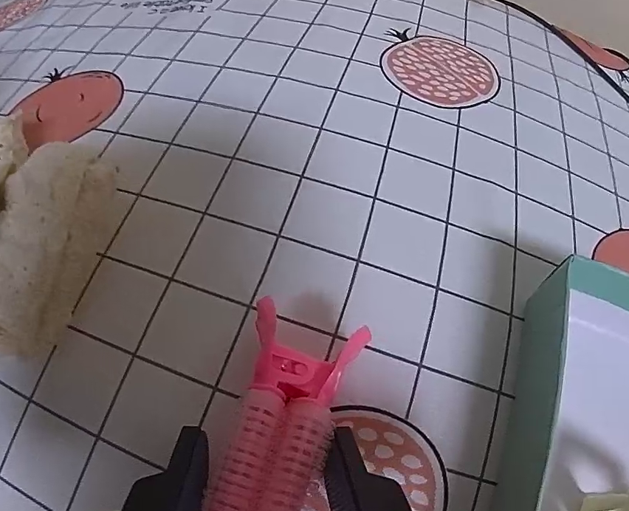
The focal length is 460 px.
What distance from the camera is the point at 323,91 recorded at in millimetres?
205

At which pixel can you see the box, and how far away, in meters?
(547, 375), 0.114 meters

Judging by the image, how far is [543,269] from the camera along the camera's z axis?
0.531ft

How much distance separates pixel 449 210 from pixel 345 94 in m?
0.076

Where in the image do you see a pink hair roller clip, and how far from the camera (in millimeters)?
[260,502], 94 millimeters

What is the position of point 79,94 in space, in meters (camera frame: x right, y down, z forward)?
(-0.117, -0.088, 0.203)

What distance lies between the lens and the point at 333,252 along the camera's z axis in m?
0.159

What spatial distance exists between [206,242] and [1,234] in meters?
0.072

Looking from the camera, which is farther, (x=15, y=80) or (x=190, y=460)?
(x=15, y=80)

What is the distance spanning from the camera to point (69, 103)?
7.83 inches

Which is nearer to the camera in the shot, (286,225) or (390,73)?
(286,225)

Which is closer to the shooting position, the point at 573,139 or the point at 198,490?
the point at 198,490

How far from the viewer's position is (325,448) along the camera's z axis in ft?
0.338

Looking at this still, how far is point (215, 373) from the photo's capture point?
134mm

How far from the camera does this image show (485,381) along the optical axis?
138 mm

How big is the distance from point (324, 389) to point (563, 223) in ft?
0.439

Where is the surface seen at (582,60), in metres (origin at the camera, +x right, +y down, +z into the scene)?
(0.186, -0.140, 0.253)

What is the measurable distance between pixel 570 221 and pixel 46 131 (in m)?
0.244

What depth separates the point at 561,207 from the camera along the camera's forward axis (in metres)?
0.180
